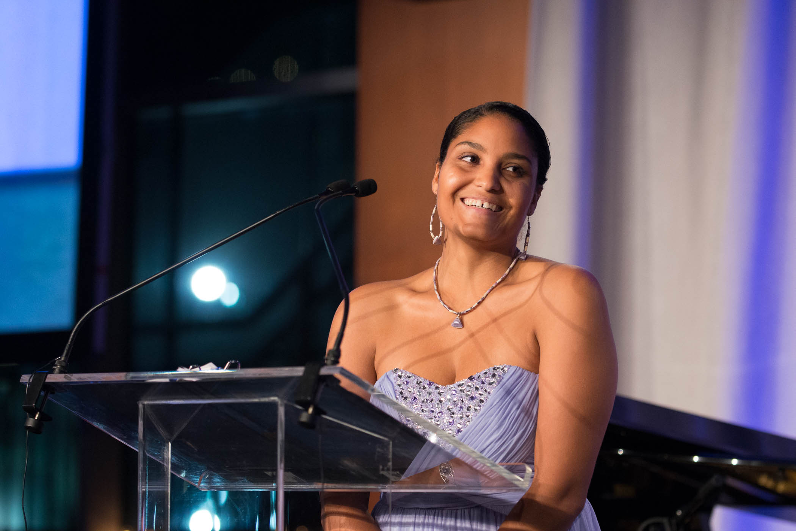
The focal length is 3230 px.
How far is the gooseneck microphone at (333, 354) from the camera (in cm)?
405.4
